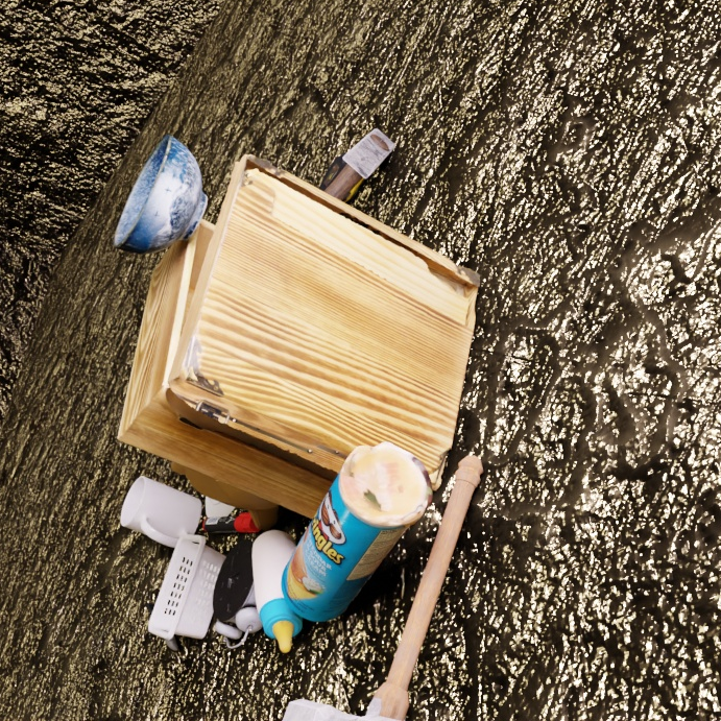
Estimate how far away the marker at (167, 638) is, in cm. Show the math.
Edge pixels: (150, 607), (175, 652)
Actual size across the line of sight ~ 6.8 cm
Apparent size = sqrt((175 - 150)**2 + (652 - 607)**2) = 51 px
Focal length ~ 960 px
Depth = focal length * actual size / apparent size = 960 * 6.8 / 51 = 128.0 cm
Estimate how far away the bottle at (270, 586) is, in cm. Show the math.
Edge pixels: (270, 529), (281, 652)
Actual size across the line of sight ~ 12.7 cm
Apparent size = sqrt((281 - 270)**2 + (652 - 529)**2) = 123 px
Depth = focal length * actual size / apparent size = 960 * 12.7 / 123 = 99.1 cm
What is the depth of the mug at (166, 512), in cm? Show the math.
Edge pixels: (125, 498), (197, 528)
Actual size across the line of sight ~ 10.9 cm
Apparent size = sqrt((197 - 125)**2 + (528 - 498)**2) = 78 px
Depth = focal length * actual size / apparent size = 960 * 10.9 / 78 = 134.2 cm
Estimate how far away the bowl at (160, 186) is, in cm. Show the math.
Edge pixels: (183, 144), (129, 251)
Actual size across the line of sight ~ 11.2 cm
Apparent size = sqrt((183 - 129)**2 + (251 - 144)**2) = 120 px
Depth = focal length * actual size / apparent size = 960 * 11.2 / 120 = 89.6 cm
